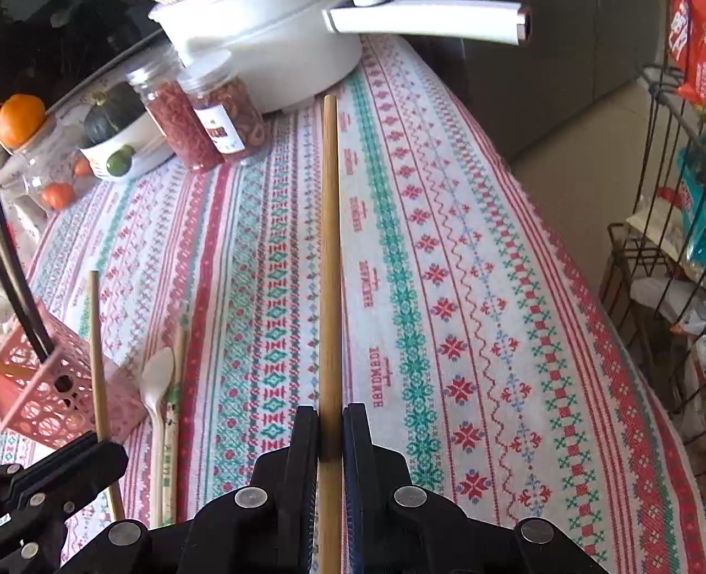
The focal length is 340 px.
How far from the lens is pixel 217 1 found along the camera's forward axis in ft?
1.049

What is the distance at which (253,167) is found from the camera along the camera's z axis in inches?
16.28

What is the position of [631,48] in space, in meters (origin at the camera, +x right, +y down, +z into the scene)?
(0.729, -0.624, 0.733)

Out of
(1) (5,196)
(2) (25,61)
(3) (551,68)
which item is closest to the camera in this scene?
(2) (25,61)

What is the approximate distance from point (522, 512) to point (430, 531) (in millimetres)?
149

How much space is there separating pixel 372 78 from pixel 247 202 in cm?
23.2

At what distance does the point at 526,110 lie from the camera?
645 mm

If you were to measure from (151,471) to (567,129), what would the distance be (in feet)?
3.132

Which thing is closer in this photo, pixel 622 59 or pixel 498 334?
pixel 498 334

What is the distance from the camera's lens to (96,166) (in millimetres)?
447

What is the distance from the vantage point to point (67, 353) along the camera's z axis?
0.668 ft

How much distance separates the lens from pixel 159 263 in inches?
14.42

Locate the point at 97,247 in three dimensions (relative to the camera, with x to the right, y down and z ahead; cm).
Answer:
(-30.5, -5.1, 41.6)

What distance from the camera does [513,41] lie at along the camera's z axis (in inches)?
12.09

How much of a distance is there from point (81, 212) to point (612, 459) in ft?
2.097

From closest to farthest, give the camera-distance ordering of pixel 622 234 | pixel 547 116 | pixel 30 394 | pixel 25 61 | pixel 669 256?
1. pixel 30 394
2. pixel 669 256
3. pixel 622 234
4. pixel 25 61
5. pixel 547 116

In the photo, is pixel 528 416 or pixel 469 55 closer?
pixel 528 416

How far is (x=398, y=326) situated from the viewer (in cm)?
26.4

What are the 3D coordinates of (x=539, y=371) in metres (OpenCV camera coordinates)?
(0.109, 0.048, 0.216)

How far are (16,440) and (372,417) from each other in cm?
36.8

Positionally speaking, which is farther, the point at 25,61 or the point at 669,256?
the point at 25,61

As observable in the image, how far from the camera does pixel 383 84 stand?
448mm

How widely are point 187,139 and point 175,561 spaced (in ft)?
1.399
